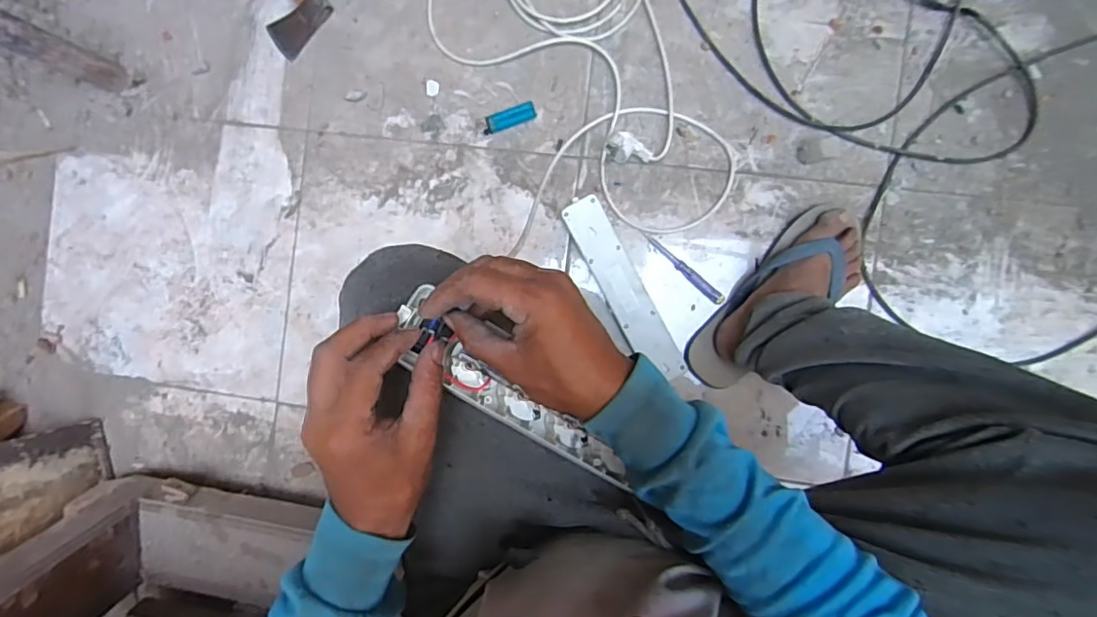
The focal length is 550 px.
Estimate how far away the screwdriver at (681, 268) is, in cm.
73.6
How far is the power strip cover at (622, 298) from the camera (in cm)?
74.0
